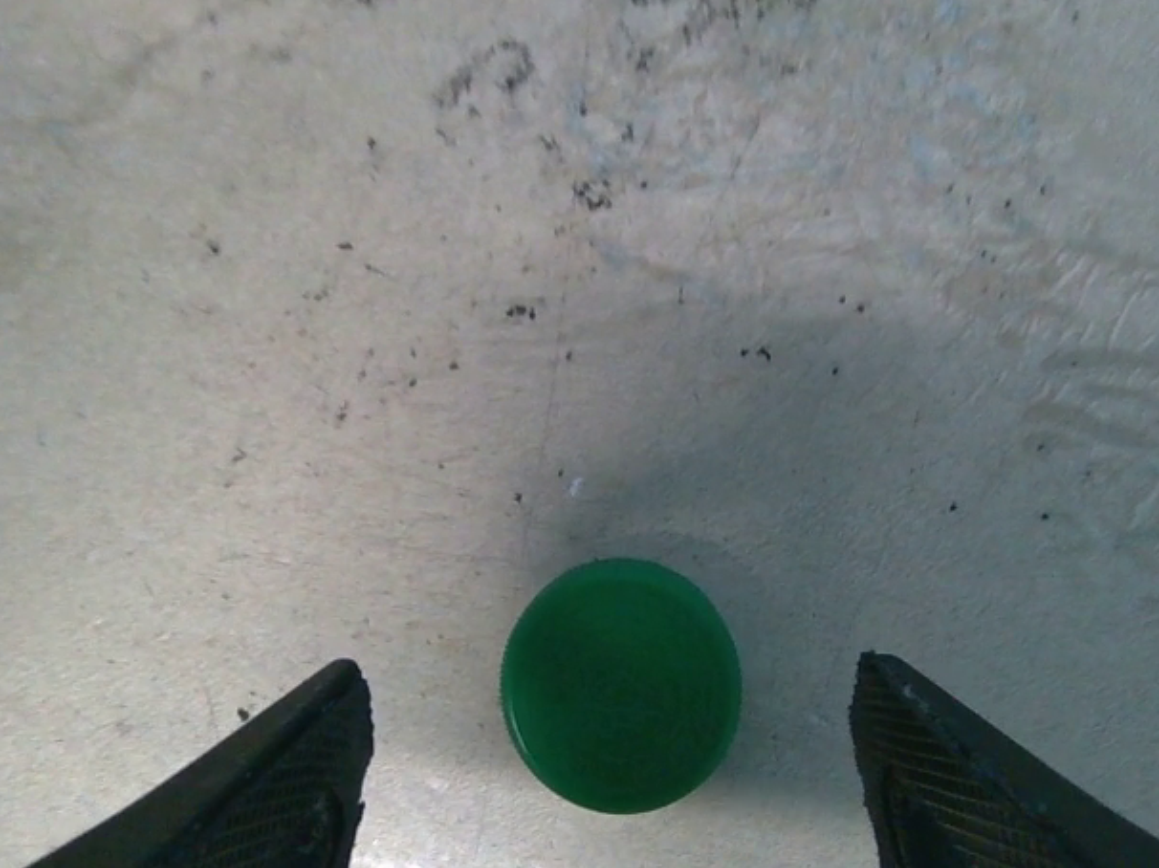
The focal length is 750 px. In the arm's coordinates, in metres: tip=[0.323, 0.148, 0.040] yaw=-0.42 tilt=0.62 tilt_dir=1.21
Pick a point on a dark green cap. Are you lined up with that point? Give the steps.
Dark green cap: at (618, 687)
Going straight down, the gripper lands at: (619, 669)
Error right in the picture ≈ -0.001 m
Error up in the picture ≈ -0.004 m
Picture right, in the arm's axes = (cos(yaw), sin(yaw)) = (cos(-0.42), sin(-0.42)) = (0.913, -0.408)
Picture up, in the arm's axes = (-sin(yaw), cos(yaw)) = (0.408, 0.913)
Move = error right × picture right + error up × picture up = -0.001 × (0.913, -0.408) + (-0.004) × (0.408, 0.913) = (-0.003, -0.003) m
Goal = tip + move = (0.323, 0.148) + (-0.003, -0.003) = (0.320, 0.145) m
Length of the move = √((-0.003)² + (-0.003)²) = 0.004 m
Lined up (within 0.02 m)? 0.004 < 0.02, so yes
